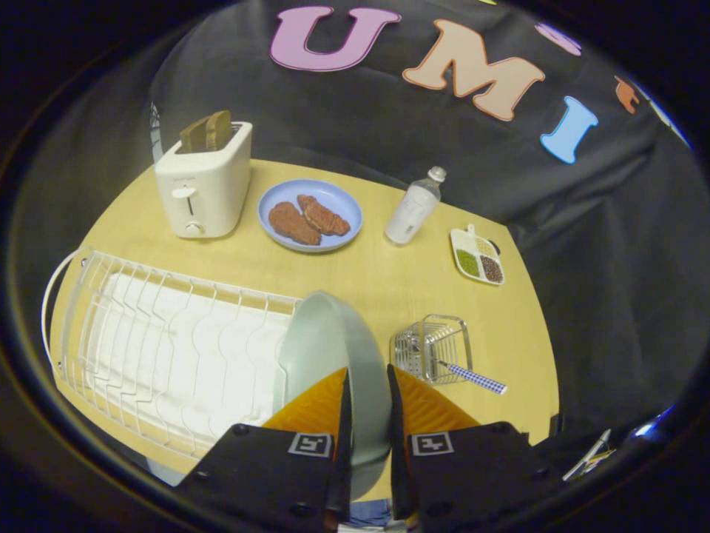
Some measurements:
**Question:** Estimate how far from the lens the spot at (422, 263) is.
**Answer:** 505mm.

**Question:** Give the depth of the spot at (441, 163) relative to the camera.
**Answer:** 674mm.

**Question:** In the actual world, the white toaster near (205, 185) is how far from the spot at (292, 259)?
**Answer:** 213mm.

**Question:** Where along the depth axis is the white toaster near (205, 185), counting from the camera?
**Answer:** 296mm.

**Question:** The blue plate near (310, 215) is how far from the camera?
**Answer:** 474mm.

